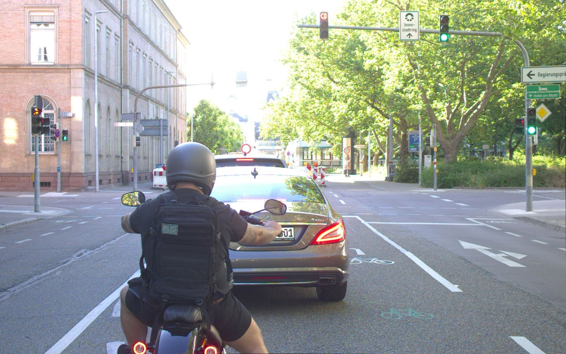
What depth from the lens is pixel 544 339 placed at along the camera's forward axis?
8.78m

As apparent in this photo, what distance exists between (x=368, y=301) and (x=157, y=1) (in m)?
62.4

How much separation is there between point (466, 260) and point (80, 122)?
35222mm

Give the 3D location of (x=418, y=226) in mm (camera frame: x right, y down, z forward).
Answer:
(3225, 1230, 23780)

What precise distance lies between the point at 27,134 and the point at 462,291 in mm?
39340

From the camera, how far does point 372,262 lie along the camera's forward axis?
49.2ft

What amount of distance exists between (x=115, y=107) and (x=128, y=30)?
6523mm

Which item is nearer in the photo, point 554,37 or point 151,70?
point 554,37

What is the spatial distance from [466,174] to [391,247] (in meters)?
38.0

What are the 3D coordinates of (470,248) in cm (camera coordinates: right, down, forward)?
(333, 131, 1779)

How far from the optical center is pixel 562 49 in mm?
49395

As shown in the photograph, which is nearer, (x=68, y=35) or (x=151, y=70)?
(x=68, y=35)

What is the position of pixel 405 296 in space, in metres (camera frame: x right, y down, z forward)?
(1.40, 1.37, 11.33)

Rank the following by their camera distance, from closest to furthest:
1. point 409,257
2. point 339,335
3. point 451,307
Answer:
point 339,335, point 451,307, point 409,257

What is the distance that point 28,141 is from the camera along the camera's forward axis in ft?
159

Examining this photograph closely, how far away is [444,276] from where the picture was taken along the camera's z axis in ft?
43.6

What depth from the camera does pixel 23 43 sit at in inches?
1904

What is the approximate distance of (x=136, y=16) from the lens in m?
60.6

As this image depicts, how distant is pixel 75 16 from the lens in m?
48.3

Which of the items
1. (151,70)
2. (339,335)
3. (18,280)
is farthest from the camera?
(151,70)

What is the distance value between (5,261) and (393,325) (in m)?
8.30

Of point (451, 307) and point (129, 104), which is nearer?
point (451, 307)

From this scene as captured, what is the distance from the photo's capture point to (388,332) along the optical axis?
895cm
